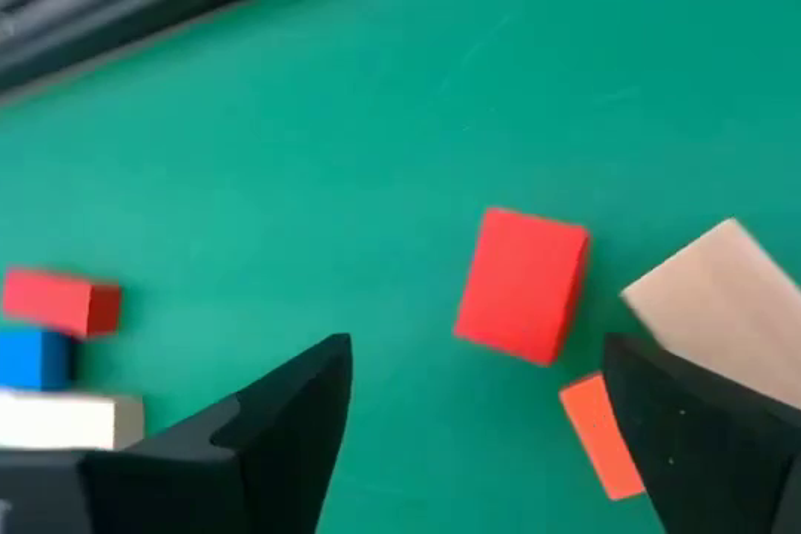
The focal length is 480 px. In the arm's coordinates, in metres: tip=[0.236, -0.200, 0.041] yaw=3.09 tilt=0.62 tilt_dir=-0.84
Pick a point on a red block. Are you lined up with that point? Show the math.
Red block: pixel (527, 269)
Going straight down, the gripper lands at: (505, 342)
Gap right in the picture ≈ 0.006 m
Gap up in the picture ≈ 0.019 m
Picture right, in the arm's axes = (cos(yaw), sin(yaw)) = (cos(3.09), sin(3.09)) = (-0.999, 0.052)
Picture up, in the arm's axes = (-sin(yaw), cos(yaw)) = (-0.052, -0.999)
Move = gap right × picture right + gap up × picture up = 0.006 × (-0.999, 0.052) + 0.019 × (-0.052, -0.999) = (-0.007, -0.019) m
Goal = tip + move = (0.236, -0.200) + (-0.007, -0.019) = (0.229, -0.219) m
Length of the move = √((-0.007)² + (-0.019)²) = 0.02025 m
Lined up (within 0.02 m)? 0.02025 ≥ 0.02, so no
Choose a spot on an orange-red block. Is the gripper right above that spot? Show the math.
Orange-red block: pixel (583, 398)
Going straight down, the gripper lands at: (505, 342)
Gap right in the picture ≈ 0.019 m
Gap up in the picture ≈ -0.015 m
Picture right, in the arm's axes = (cos(yaw), sin(yaw)) = (cos(3.09), sin(3.09)) = (-0.999, 0.052)
Picture up, in the arm's axes = (-sin(yaw), cos(yaw)) = (-0.052, -0.999)
Move = gap right × picture right + gap up × picture up = 0.019 × (-0.999, 0.052) + (-0.015) × (-0.052, -0.999) = (-0.018, 0.016) m
Goal = tip + move = (0.236, -0.200) + (-0.018, 0.016) = (0.218, -0.184) m
Length of the move = √((-0.018)² + 0.016²) = 0.024 m
Lined up (within 0.02 m)? 0.024 ≥ 0.02, so no
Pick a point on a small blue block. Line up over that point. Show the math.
Small blue block: pixel (33, 349)
Going straight down, the gripper lands at: (505, 342)
Gap right in the picture ≈ -0.243 m
Gap up in the picture ≈ -0.015 m
Picture right, in the arm's axes = (cos(yaw), sin(yaw)) = (cos(3.09), sin(3.09)) = (-0.999, 0.052)
Picture up, in the arm's axes = (-sin(yaw), cos(yaw)) = (-0.052, -0.999)
Move = gap right × picture right + gap up × picture up = -0.243 × (-0.999, 0.052) + (-0.015) × (-0.052, -0.999) = (0.244, 0.002) m
Goal = tip + move = (0.236, -0.200) + (0.244, 0.002) = (0.480, -0.198) m
Length of the move = √(0.244² + 0.002²) = 0.244 m
Already lined up (within 0.02 m)? 0.244 ≥ 0.02, so no
